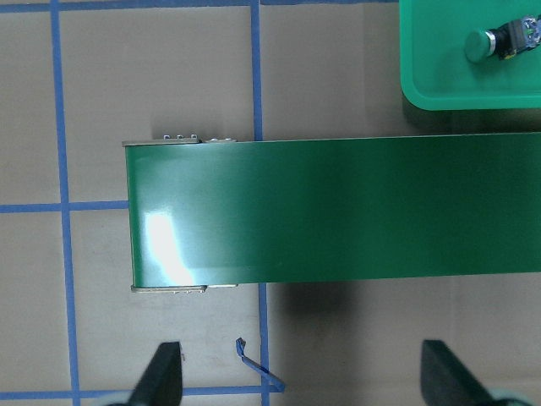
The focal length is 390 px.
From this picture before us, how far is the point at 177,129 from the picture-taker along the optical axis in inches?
18.82

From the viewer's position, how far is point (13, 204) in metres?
0.480

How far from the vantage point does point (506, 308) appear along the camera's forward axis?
1.622ft

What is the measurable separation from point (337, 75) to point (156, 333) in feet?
1.282

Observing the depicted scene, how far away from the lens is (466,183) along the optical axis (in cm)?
41.1

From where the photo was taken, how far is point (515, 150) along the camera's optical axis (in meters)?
0.410

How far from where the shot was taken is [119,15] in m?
0.469

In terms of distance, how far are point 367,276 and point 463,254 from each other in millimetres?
105

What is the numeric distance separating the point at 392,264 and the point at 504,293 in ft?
0.619

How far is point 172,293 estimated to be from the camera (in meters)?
0.489

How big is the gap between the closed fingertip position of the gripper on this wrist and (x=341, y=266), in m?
0.262

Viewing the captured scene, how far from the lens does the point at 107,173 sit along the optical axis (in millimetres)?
480

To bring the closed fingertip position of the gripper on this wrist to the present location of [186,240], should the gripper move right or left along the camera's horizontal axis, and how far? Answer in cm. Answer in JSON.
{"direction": "left", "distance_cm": 10.5}

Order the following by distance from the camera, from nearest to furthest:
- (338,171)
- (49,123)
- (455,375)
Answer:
(455,375) → (338,171) → (49,123)

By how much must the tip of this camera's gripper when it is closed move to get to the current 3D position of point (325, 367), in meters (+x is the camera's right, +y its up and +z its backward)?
(0.053, -0.151, -0.336)

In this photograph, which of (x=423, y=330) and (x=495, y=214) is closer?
(x=495, y=214)

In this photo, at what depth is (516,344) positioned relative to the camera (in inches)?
19.57

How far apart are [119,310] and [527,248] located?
18.78 inches

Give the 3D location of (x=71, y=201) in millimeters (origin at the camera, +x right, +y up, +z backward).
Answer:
(-250, 1, -481)

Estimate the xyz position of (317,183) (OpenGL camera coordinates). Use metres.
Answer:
(0.045, 0.019, -0.411)

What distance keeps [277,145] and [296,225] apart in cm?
8.7

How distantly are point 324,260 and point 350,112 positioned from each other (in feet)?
0.614

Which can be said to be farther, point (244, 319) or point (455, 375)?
point (244, 319)

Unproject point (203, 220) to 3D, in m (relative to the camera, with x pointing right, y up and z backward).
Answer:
(-0.075, -0.019, -0.413)

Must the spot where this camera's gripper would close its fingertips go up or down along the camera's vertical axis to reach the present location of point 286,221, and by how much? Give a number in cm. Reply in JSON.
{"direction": "up", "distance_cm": 3.9}

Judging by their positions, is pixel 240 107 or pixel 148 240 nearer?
pixel 148 240

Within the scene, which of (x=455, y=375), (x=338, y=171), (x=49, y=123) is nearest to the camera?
(x=455, y=375)
